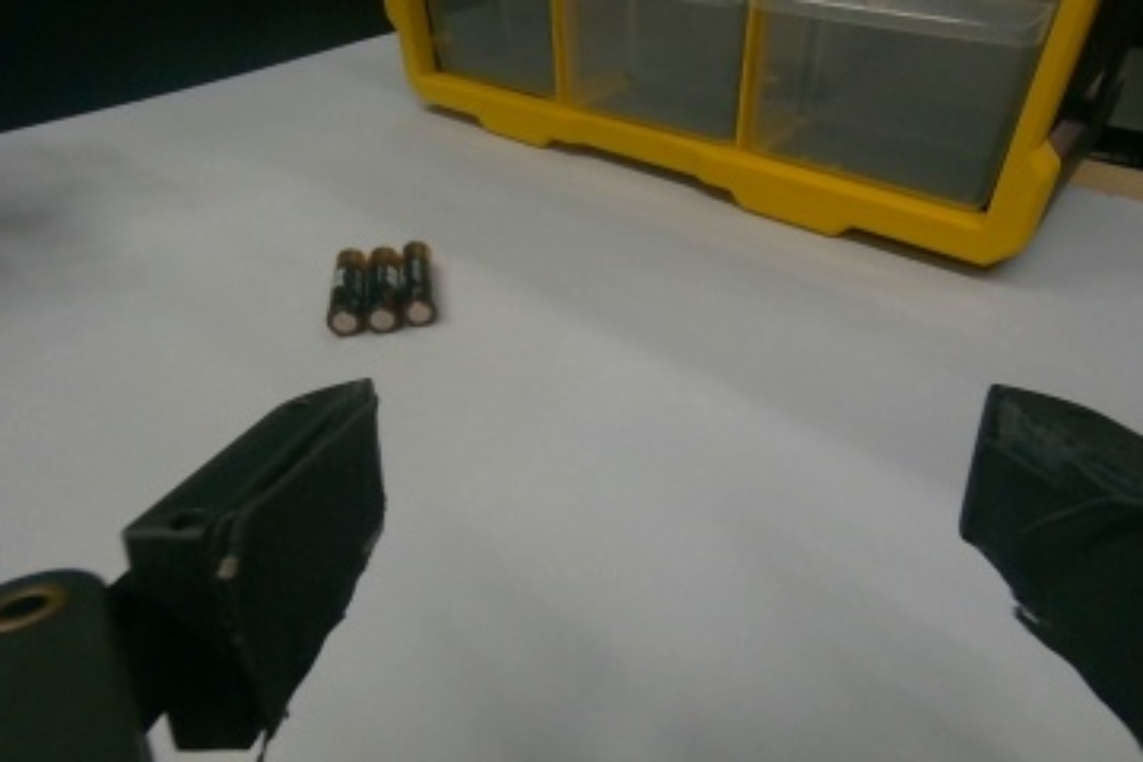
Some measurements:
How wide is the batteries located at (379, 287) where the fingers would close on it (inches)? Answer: 1.6 inches.
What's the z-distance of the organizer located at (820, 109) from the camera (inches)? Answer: 12.2 inches.
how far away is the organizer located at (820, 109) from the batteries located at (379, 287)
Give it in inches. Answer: 8.2 inches.
